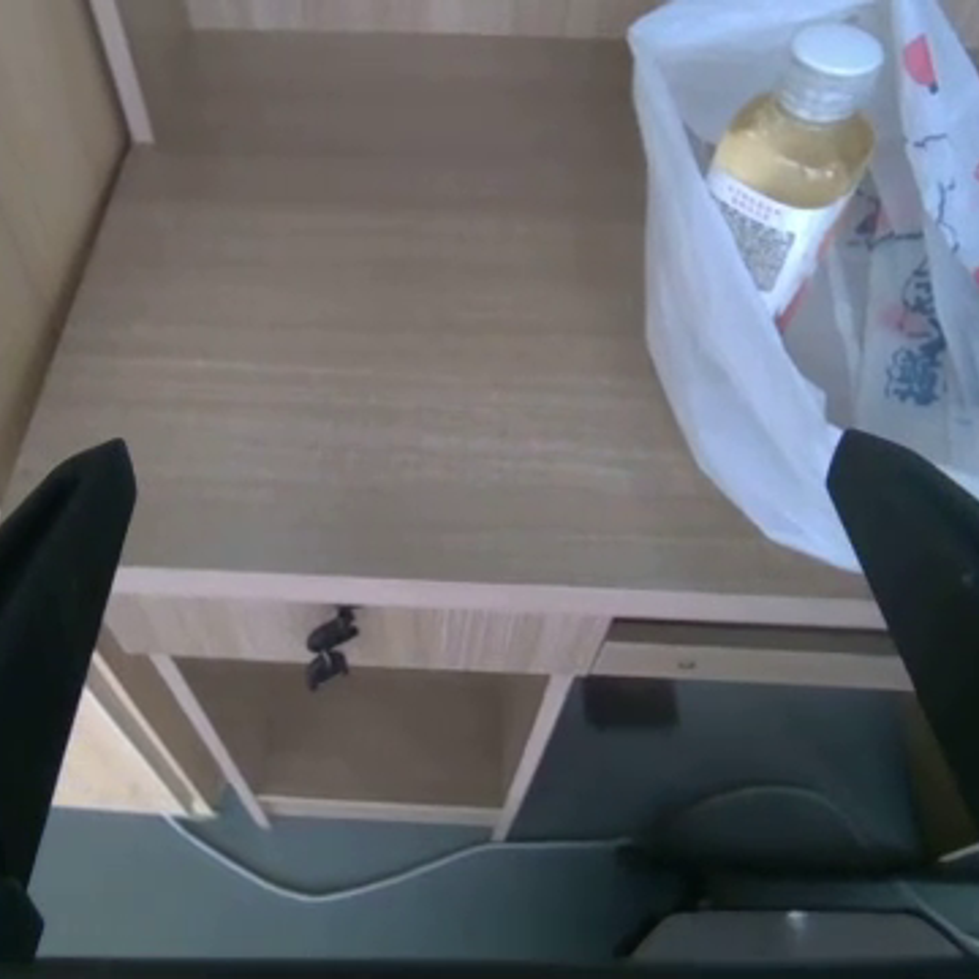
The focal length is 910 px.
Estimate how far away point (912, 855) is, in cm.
102.6
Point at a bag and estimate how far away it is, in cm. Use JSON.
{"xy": [923, 354], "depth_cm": 48.1}
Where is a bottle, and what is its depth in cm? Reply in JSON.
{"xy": [795, 145], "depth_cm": 37.9}
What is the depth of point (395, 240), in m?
0.556
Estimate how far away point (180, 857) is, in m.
1.034
